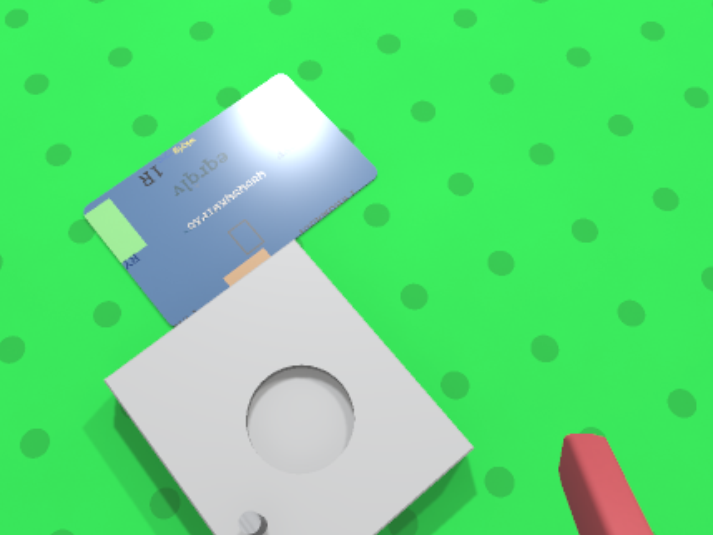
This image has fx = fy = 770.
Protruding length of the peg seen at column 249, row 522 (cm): 2
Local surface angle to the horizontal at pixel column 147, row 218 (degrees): 0
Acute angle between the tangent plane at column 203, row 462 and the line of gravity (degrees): 90
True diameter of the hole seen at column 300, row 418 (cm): 3
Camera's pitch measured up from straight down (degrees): 21
